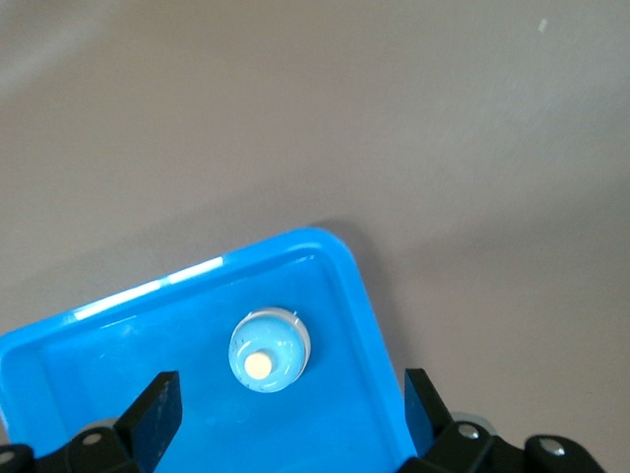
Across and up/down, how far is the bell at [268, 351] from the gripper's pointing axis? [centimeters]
2.4 cm left, 3.7 cm down.
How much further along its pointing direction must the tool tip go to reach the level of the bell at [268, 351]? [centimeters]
About 11.4 cm.
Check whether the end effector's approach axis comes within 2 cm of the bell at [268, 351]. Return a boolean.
False
